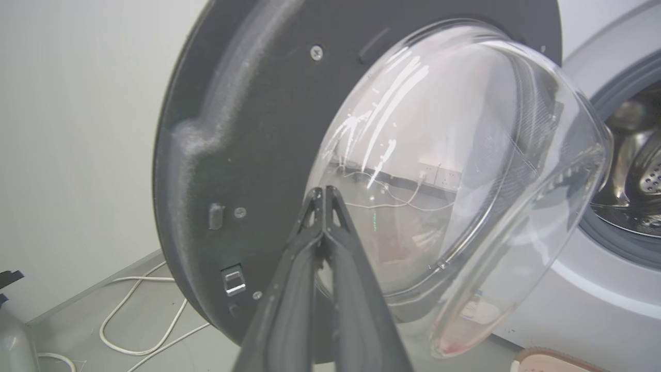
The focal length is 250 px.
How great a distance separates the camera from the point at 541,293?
0.465m

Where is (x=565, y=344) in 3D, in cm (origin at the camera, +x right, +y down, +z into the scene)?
(47.3, 33.0, 47.2)

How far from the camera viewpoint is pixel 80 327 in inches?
25.98

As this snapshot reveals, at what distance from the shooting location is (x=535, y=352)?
43.4 cm

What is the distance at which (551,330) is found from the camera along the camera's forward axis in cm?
48.1

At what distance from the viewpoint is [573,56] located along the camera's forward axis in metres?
0.329

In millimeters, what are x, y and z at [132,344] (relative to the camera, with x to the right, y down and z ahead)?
(-493, 417, 612)

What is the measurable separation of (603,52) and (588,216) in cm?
25.1

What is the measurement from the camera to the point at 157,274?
82.4 centimetres

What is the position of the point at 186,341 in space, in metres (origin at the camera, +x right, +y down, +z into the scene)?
(-0.359, 0.409, 0.623)

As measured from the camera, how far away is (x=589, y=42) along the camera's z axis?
313mm

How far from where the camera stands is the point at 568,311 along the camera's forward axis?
0.448m

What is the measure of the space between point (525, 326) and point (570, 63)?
51.0 cm

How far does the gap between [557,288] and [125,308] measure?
1058 millimetres

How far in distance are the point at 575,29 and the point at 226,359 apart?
0.881 meters

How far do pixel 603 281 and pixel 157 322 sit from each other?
1.002 metres

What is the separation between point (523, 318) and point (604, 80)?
0.463 m

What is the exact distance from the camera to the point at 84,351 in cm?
59.8
